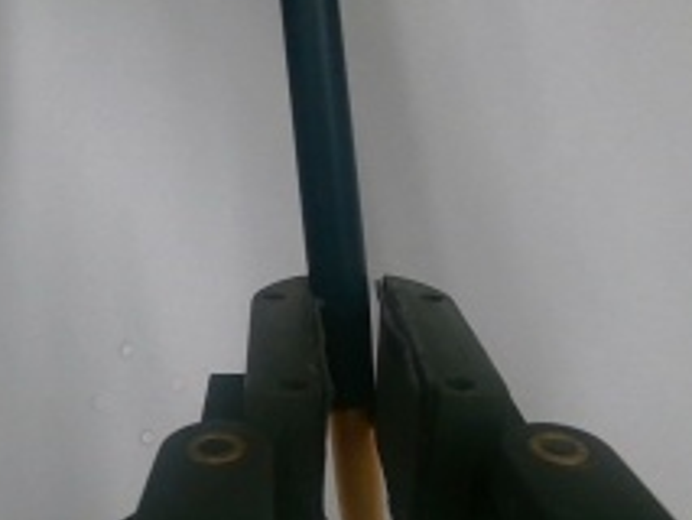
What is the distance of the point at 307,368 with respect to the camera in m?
0.080

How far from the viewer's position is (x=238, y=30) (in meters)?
0.214

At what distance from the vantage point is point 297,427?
0.247ft

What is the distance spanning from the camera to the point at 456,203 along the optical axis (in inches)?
8.11

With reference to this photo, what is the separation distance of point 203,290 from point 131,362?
0.026 meters

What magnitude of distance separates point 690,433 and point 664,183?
0.075 meters

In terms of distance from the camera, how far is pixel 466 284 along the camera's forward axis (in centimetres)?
19.7

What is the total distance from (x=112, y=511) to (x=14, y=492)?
2.3cm

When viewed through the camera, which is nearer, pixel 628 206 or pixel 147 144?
pixel 147 144

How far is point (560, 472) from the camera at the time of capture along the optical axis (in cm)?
6.7

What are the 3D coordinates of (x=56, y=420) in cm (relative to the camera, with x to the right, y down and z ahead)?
(-6.9, 3.8, 16.2)

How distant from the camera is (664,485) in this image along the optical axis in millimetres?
186

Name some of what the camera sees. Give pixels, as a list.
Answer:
- thin dark blue stick (323, 118)

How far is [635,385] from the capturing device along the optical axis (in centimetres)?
19.5

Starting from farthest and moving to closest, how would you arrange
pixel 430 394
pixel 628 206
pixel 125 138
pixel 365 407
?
1. pixel 628 206
2. pixel 125 138
3. pixel 365 407
4. pixel 430 394

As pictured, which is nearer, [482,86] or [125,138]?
[125,138]

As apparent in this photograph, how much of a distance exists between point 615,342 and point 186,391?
11.7cm

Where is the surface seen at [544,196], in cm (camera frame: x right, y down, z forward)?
(5.7, -1.8, 21.3)
